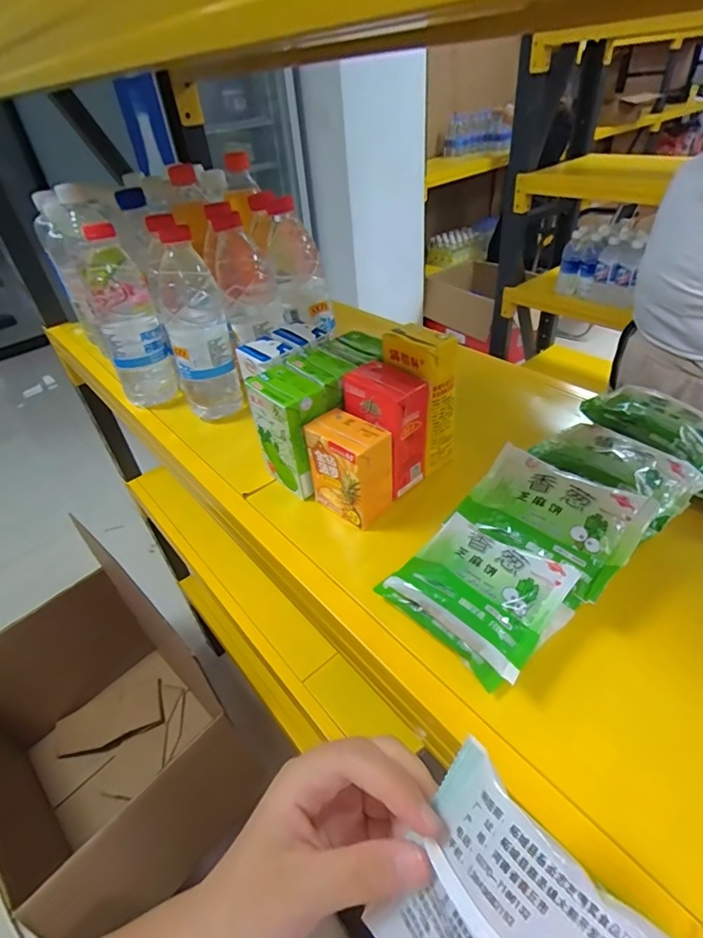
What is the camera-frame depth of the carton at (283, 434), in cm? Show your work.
Edge pixels: (274, 365), (311, 496)
True size across the view: about 12.6 cm
Apparent size = sqrt((311 - 274)^2 + (496 - 365)^2) = 136 px
Focal length: about 480 px
Distance from the camera = focal length * true size / apparent size = 480 * 12.6 / 136 = 44.5 cm
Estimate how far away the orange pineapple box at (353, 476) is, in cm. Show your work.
Edge pixels: (351, 414), (352, 524)
True size across the view: about 9.6 cm
Apparent size = sqrt((352 - 351)^2 + (524 - 414)^2) = 110 px
Distance from the camera = focal length * true size / apparent size = 480 * 9.6 / 110 = 41.9 cm
